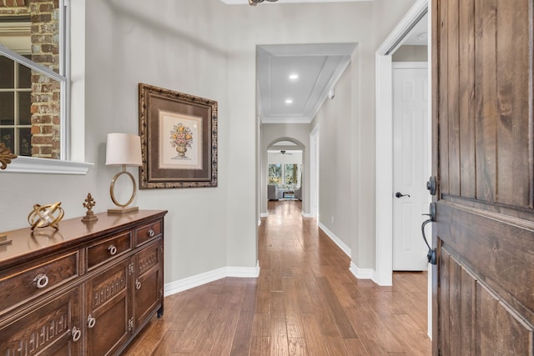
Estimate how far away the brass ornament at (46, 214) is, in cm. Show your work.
Opposite edges: (27, 215), (64, 215)
True size ≈ 19.1 cm
Size in pixels = 64 - 27 = 37 px
Focal length ≈ 260 px
Depth = focal length × true size / size in pixels = 260 × 19.1 / 37 = 134.2 cm
